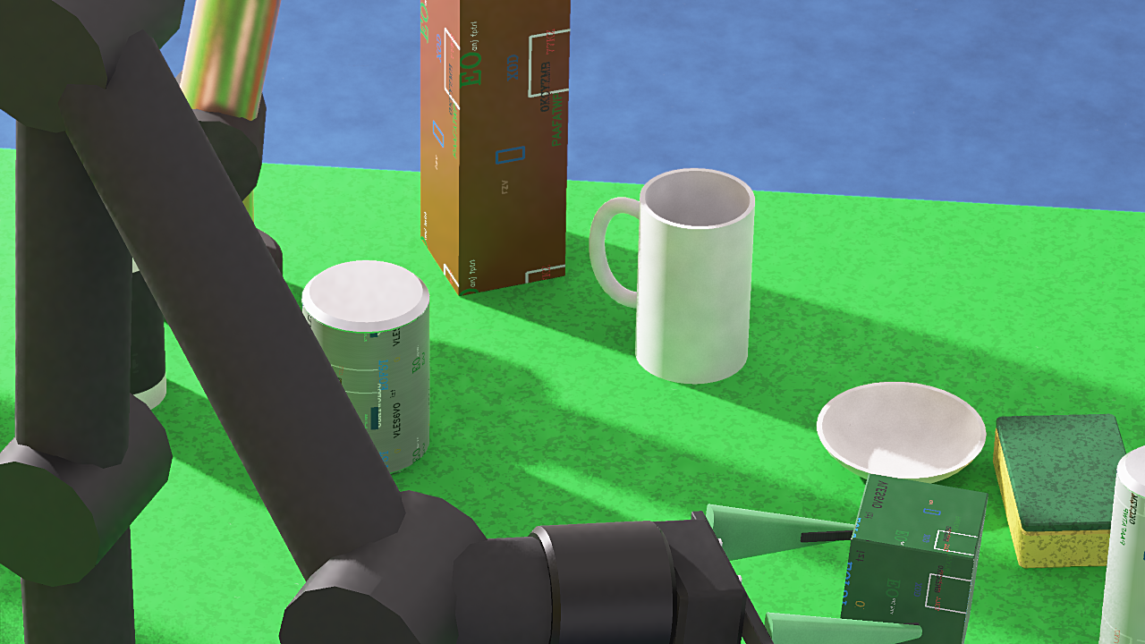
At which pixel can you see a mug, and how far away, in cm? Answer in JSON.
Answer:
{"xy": [686, 273], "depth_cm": 268.6}

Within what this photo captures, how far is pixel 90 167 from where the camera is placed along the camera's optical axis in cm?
214.3

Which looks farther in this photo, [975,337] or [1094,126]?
[1094,126]

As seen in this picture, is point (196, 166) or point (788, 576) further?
point (788, 576)

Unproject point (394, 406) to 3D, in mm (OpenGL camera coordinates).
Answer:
(-103, -49, -2613)

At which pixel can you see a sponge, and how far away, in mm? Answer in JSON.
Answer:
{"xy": [1058, 486], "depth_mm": 2591}

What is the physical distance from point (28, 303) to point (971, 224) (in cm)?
83.5

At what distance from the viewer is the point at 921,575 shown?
6.946 feet

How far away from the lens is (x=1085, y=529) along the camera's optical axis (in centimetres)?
256.4

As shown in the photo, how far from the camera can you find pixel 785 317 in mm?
2793

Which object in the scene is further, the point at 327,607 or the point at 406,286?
the point at 406,286

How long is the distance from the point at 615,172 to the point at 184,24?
0.56m

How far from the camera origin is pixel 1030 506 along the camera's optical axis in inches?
101.32

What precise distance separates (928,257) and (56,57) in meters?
0.86

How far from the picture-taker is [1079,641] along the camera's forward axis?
8.273 ft

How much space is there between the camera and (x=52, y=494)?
7.491 ft

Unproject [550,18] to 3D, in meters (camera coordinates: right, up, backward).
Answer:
(-0.013, 0.184, -2.719)

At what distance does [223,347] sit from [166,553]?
0.49m

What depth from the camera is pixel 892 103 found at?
16.012ft
